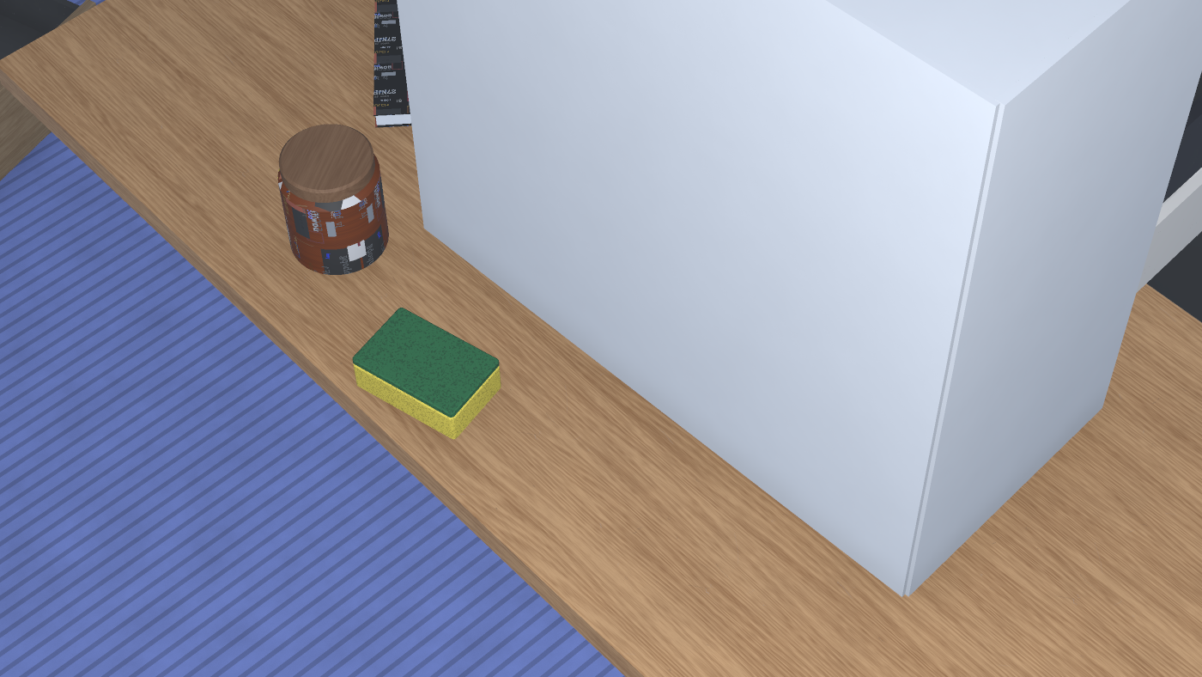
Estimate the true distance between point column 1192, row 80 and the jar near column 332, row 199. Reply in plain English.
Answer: Looks like 0.7 m.
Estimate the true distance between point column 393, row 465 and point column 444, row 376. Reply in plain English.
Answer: Looks like 0.8 m.
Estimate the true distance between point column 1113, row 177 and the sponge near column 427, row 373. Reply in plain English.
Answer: Looks like 0.6 m.
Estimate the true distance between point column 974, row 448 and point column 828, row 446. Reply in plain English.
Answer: Looks like 0.1 m.
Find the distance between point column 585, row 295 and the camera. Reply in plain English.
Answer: About 1.6 m from the camera.
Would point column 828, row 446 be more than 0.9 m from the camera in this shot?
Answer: Yes.
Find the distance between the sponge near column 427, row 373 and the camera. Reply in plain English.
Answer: The depth is 1.6 m.
